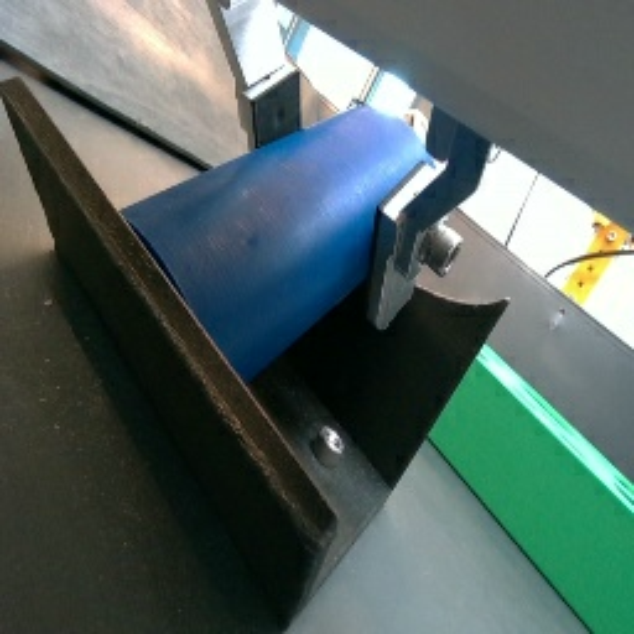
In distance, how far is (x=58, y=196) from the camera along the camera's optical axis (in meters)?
0.094

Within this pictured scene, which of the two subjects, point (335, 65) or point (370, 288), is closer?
point (370, 288)

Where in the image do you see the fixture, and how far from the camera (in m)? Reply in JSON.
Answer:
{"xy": [199, 424], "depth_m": 0.079}

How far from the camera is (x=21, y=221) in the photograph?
5.13 inches

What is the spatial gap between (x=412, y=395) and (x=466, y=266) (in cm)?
45.5

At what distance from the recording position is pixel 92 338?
113 mm

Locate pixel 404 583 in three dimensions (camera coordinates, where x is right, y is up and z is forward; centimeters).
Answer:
(3.1, -6.6, 12.6)

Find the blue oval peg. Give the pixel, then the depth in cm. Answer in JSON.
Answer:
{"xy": [261, 236], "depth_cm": 10.1}

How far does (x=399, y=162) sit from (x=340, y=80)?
123.08 inches

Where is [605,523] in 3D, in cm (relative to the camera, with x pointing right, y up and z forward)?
(15.1, -7.9, 19.5)

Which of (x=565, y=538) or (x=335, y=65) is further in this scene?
(x=335, y=65)

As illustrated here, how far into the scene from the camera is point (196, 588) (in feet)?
0.261

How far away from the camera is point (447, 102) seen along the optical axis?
6.5 cm

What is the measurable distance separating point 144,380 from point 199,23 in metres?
0.394

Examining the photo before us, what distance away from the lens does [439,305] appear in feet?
0.465

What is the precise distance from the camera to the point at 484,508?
0.222m

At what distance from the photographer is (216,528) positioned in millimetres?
93

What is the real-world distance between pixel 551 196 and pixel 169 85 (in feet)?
6.520

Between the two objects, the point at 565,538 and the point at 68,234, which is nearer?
the point at 68,234
